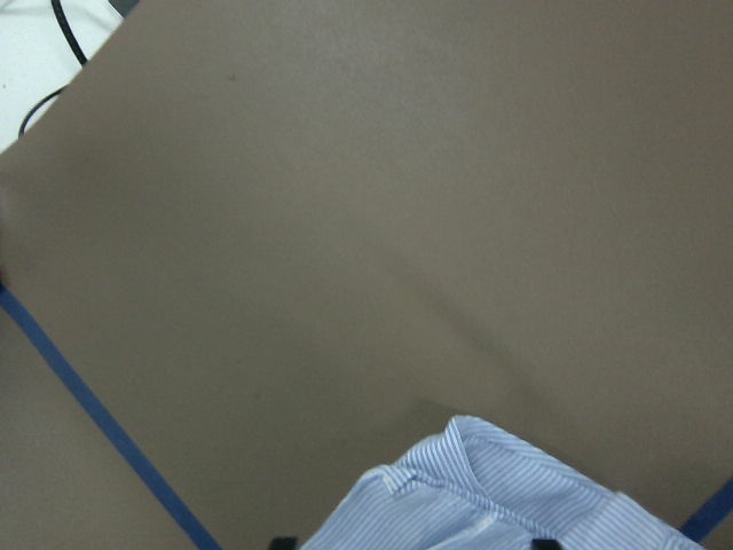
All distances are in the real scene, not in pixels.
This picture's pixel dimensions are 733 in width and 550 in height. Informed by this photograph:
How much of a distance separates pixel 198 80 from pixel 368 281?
0.153 metres

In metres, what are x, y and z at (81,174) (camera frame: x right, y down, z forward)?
(-0.168, -0.058, 0.311)

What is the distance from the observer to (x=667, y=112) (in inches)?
10.02

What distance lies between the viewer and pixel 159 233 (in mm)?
298

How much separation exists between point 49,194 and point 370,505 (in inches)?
10.02

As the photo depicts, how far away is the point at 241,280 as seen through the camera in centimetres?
28.6

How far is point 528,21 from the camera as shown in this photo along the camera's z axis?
10.67 inches

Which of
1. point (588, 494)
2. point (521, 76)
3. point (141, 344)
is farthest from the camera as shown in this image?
point (141, 344)

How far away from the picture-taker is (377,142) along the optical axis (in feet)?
0.919

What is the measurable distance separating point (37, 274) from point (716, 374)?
36.1cm

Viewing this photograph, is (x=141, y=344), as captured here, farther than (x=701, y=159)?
Yes

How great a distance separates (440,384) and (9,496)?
0.829 feet

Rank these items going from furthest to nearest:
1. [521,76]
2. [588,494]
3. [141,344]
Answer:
[141,344], [521,76], [588,494]

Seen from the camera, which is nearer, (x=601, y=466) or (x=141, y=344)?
(x=601, y=466)

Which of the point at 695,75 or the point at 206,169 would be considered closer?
the point at 695,75

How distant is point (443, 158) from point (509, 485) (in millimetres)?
162

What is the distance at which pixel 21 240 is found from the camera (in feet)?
1.031

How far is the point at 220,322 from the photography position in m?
0.286

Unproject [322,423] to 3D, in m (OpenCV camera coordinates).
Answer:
(-0.023, 0.077, 0.270)

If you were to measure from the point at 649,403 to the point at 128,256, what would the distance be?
280 millimetres

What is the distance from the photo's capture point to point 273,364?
10.94 inches

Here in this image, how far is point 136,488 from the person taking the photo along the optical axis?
28.5 cm

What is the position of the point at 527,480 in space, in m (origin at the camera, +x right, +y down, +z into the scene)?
(0.074, 0.096, 0.246)
